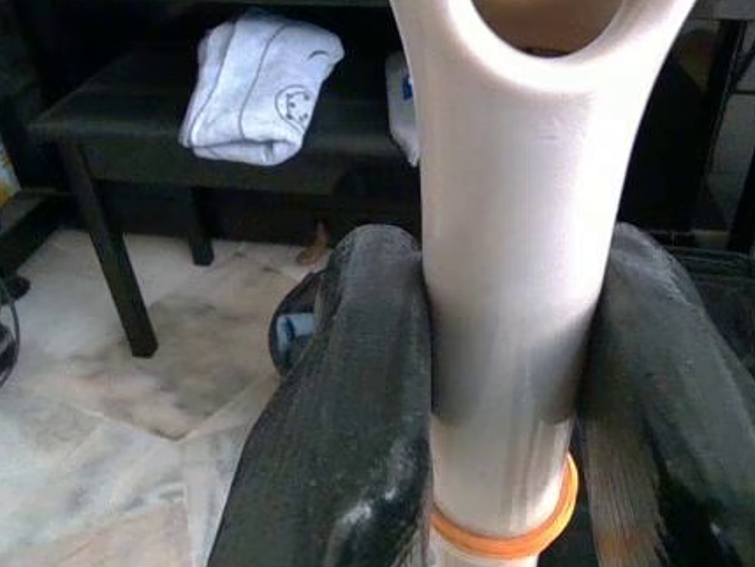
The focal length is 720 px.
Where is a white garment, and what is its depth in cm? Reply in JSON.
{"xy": [268, 64], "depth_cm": 89.6}
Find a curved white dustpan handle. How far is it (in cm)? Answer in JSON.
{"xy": [525, 136], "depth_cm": 6.4}
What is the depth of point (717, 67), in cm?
108.2
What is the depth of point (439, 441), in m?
0.098
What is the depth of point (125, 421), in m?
1.081
